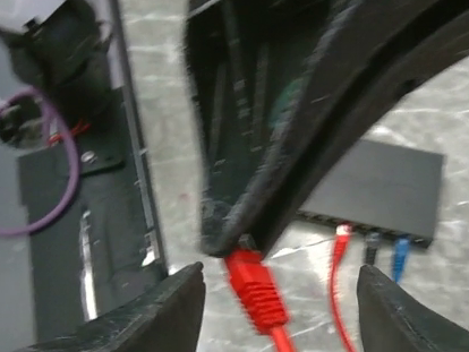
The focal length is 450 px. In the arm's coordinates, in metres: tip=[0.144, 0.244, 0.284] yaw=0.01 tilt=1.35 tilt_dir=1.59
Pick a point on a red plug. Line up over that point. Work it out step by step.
Red plug: pixel (258, 291)
Where the gripper would land: (279, 276)
Error right in the image ≈ -0.006 m
Error up in the image ≈ -0.009 m
Image right, in the arm's axes = (cos(yaw), sin(yaw)) = (cos(0.01), sin(0.01)) = (1.000, 0.010)
Image up, in the arm's axes = (-sin(yaw), cos(yaw)) = (-0.010, 1.000)
Move = error right * image right + error up * image up = -0.006 * (1.000, 0.010) + (-0.009) * (-0.010, 1.000) = (-0.006, -0.009) m
New position = tip + move = (0.144, 0.244) + (-0.006, -0.009) = (0.138, 0.235) m
Distance to move = sqrt((-0.006)^2 + (-0.009)^2) = 0.011 m
Lined up before the move (within 0.02 m)? 0.011 < 0.02, so yes
